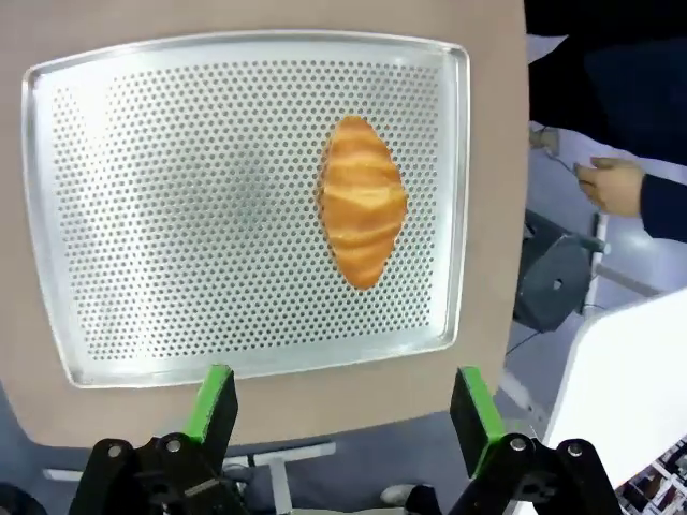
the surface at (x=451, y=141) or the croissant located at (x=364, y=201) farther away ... surface at (x=451, y=141)
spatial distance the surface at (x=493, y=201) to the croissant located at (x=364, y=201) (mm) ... 163
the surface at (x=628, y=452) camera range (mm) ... 667
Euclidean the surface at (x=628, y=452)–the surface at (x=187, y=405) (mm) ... 942
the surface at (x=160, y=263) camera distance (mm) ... 313
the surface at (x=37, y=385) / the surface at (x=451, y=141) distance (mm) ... 501
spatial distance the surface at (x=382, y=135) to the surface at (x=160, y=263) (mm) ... 226
